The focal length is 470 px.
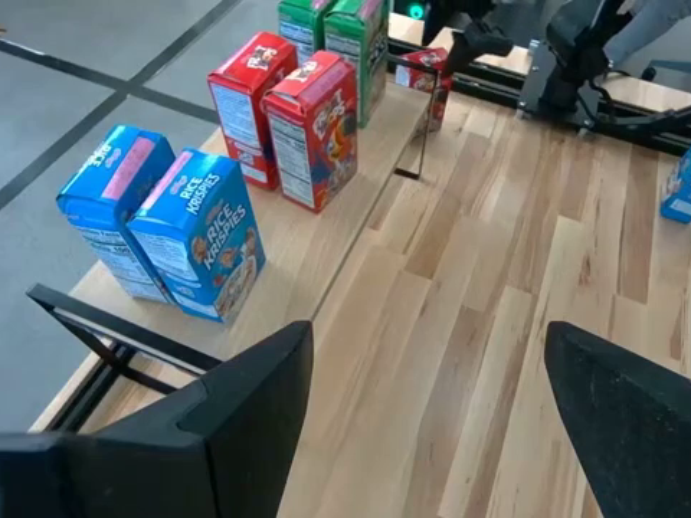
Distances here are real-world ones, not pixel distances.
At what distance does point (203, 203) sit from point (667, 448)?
28.8 cm

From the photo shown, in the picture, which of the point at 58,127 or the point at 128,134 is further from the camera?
the point at 58,127

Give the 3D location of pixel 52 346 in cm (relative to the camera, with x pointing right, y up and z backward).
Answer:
(-84.9, -25.5, -144.0)

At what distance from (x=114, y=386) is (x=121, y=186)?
11.52 inches

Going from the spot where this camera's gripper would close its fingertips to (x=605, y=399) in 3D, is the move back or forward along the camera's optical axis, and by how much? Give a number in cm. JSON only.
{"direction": "back", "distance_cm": 3.1}

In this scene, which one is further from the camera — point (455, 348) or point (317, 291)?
point (455, 348)

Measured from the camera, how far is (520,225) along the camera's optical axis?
2.064 ft

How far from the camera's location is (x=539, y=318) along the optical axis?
549mm

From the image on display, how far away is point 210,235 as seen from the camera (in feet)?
1.062

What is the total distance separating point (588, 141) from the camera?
28.41 inches

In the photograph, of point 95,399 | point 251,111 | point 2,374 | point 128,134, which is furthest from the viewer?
point 2,374

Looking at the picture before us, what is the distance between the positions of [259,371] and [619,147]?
0.810 m

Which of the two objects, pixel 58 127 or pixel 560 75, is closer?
pixel 560 75

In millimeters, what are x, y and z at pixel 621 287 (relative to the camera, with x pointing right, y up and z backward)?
(358, -36, -570)

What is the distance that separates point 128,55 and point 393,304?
221.7cm

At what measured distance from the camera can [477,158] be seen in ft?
2.305

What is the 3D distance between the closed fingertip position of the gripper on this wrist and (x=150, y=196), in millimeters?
250

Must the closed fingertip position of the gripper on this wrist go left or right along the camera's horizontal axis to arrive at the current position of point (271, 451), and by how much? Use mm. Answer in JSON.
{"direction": "left", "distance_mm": 34}

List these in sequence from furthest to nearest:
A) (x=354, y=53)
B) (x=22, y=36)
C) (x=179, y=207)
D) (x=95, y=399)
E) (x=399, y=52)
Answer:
(x=22, y=36) → (x=399, y=52) → (x=95, y=399) → (x=354, y=53) → (x=179, y=207)

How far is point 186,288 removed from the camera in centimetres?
35.0

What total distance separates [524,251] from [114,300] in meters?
0.477

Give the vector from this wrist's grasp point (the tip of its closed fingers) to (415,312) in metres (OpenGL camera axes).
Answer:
(0.064, -0.045, -0.451)

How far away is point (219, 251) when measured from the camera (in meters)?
0.342

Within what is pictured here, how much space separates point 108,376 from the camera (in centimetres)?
51.7

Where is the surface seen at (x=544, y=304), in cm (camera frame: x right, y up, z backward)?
(24.9, -5.7, -56.0)

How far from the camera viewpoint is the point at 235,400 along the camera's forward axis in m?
0.069

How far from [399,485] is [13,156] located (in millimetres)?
2017
